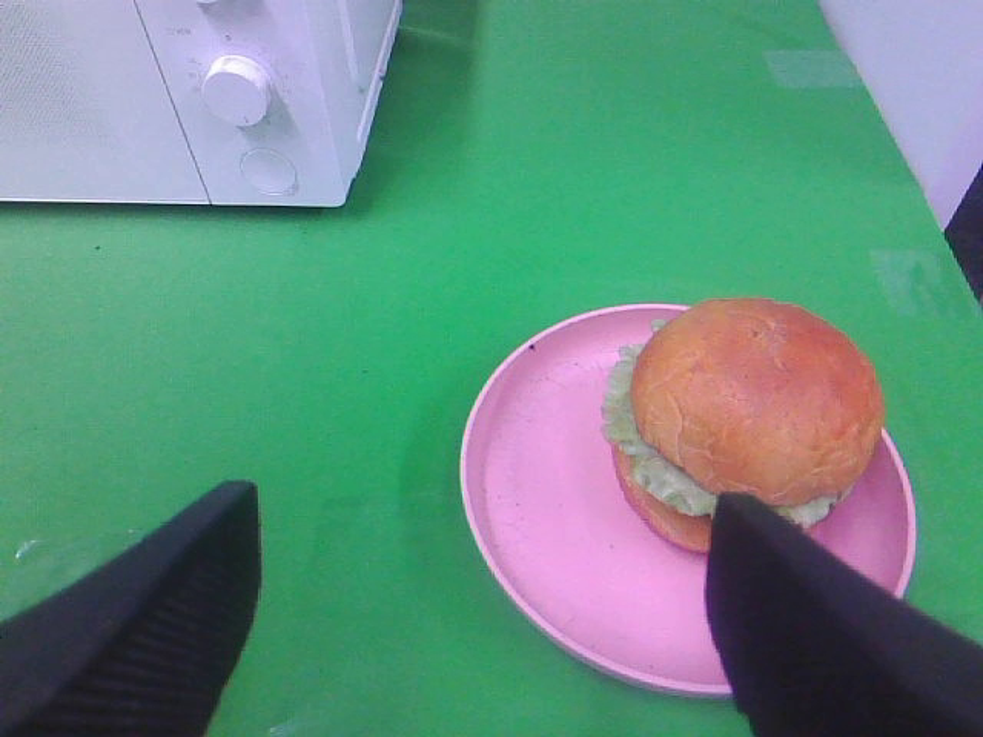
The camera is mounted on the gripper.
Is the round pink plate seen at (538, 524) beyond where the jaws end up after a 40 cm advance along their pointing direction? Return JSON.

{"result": false}

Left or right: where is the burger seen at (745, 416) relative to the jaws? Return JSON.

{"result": "right"}

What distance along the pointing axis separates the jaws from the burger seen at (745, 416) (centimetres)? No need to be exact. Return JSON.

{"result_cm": 17}

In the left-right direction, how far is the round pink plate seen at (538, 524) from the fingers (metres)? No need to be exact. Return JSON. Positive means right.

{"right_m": 0.02}

